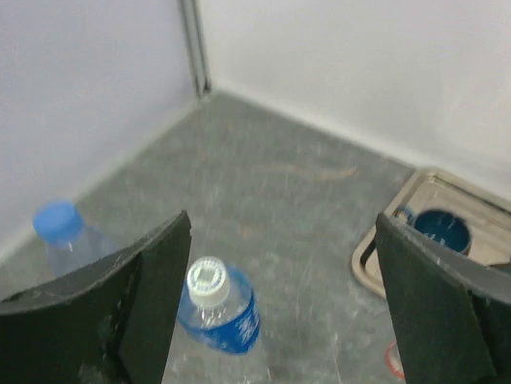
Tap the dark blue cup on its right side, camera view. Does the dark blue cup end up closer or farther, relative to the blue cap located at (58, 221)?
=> closer
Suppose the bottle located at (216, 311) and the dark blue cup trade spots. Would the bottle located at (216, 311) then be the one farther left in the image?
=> no
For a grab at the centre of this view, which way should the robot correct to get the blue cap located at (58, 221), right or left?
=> left
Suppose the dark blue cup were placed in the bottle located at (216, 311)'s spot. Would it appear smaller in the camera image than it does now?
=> no
